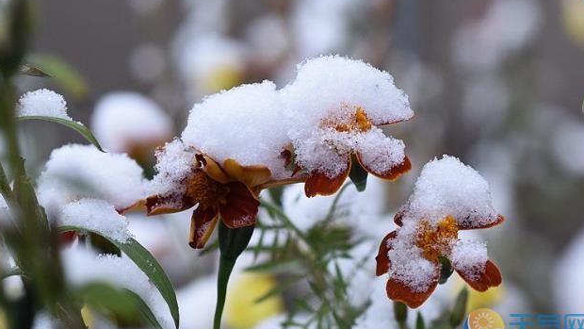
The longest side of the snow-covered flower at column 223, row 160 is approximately 55 mm.
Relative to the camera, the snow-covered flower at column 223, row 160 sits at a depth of 385 mm.
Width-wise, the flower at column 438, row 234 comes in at 36 mm.
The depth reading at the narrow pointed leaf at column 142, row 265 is 376 mm.
